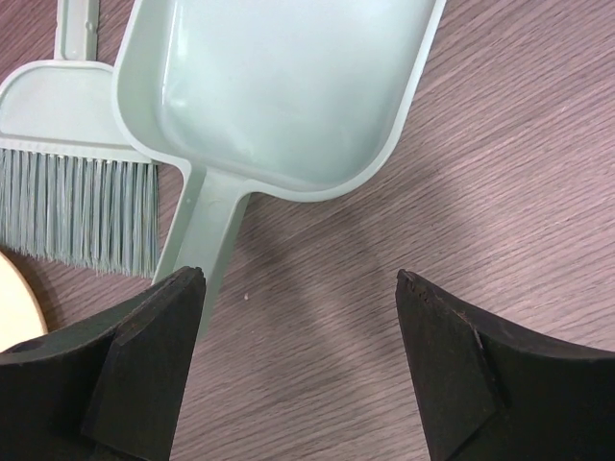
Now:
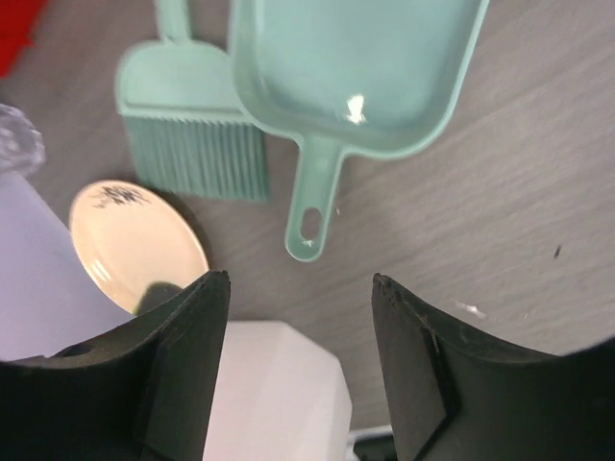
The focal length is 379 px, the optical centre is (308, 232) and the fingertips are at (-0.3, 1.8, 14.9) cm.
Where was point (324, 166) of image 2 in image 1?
[218, 207]
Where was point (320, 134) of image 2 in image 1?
[223, 173]
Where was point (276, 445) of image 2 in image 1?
out of view
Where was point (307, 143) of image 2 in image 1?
[198, 174]
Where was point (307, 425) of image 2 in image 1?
out of view
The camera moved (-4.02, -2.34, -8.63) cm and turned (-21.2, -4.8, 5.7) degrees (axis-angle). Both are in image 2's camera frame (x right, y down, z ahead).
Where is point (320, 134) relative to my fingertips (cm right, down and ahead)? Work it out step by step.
Match in image 1: (223, 173)
Lens distortion: small
With the camera's turn undone = (223, 173) rotated by (21.2, 4.8, -5.7) degrees = (233, 24)
Shift in y = 24 − 134 = -110 px
Pixels from centre = 24 − 232 = -208 px
Depth = (focal length × move down − pixels from centre × move ahead) ÷ shift = (379 × (-2.34) − (-208) × (-8.63)) ÷ (-110) = (-886.86 − 1795.04) ÷ (-110) = -2681.9 ÷ (-110) = 24.4 cm
Right of the camera = (x − centre x) × depth ÷ focal length = (320 − 308) × 24.4 ÷ 379 = 0.8 cm
Down from the camera = (y − centre y) × depth ÷ focal length = (134 − 232) × 24.4 ÷ 379 = -6.3 cm
Offset = (right, down, depth) − fingertips = (0.8, -6.3, 24.4) − (-0.3, 1.8, 14.9) = (1.1, -8.1, 9.5) cm
Would closing now pinch that exact spot? no
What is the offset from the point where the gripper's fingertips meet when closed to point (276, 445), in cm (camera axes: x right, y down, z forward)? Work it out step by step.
Match in image 1: out of view, so can't triangulate
Depth ≈ 25.8 cm
Right of the camera ≈ -2.2 cm
Down from the camera ≈ 14.7 cm
Offset = (right, down, depth) − fingertips = (-2.2, 14.7, 25.8) − (-0.3, 1.8, 14.9) = (-1.9, 12.9, 10.9) cm
Would closing now pinch that exact spot? no
